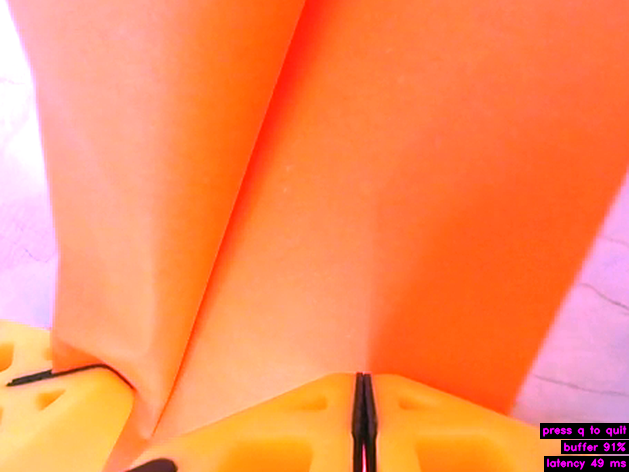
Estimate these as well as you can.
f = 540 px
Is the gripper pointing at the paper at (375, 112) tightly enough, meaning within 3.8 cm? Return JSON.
{"result": false}
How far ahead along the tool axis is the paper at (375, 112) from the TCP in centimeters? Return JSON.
{"result_cm": 0.7}
